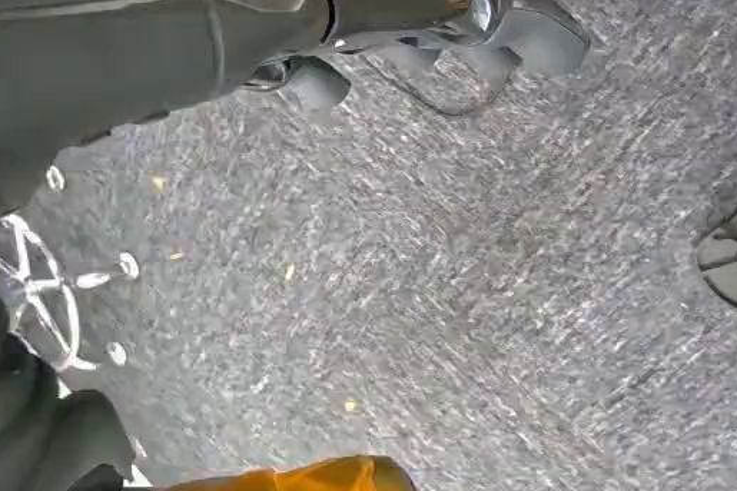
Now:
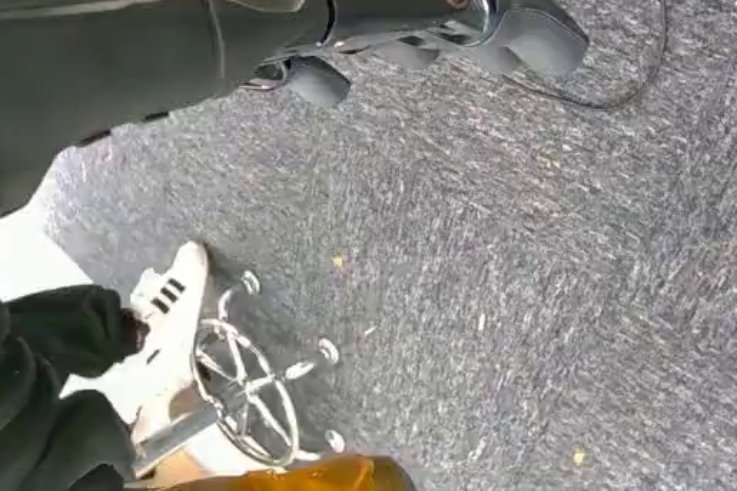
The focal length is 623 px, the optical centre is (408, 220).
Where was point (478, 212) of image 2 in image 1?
[310, 172]
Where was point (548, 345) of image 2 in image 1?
[346, 306]
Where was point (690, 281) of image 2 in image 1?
[477, 279]
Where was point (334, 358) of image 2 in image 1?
[132, 274]
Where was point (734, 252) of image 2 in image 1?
[517, 264]
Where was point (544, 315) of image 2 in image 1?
[348, 279]
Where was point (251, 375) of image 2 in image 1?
[35, 275]
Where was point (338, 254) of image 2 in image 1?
[159, 174]
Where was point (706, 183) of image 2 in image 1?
[510, 202]
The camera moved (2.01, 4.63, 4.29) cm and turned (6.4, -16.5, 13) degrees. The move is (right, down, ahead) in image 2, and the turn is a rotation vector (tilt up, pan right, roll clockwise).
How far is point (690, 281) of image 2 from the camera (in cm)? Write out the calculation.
In image 1: (477, 279)
Lens distortion: small
Corrected for the turn = (477, 279) rotated by (-6.4, 16.5, -13) degrees = (693, 317)
Parallax in y = 317 - 281 = 36 px
Pixels from centre = 317 - 220 = 97 px
Depth = (focal length · move down - pixels from centre · move ahead) / parallax = (623 · 4.63 - 97 · 4.29) / 36 = (2884.49 - 416.13) / 36 = 2468.36 / 36 = 68.6 cm
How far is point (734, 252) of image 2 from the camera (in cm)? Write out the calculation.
In image 1: (517, 264)
Lens distortion: small
Corrected for the turn = (517, 264) rotated by (-6.4, 16.5, -13) degrees = (736, 292)
Parallax in y = 292 - 252 = 40 px
Pixels from centre = 292 - 220 = 72 px
Depth = (focal length · move down - pixels from centre · move ahead) / parallax = (623 · 4.63 - 72 · 4.29) / 40 = (2884.49 - 308.88) / 40 = 2575.61 / 40 = 64.4 cm
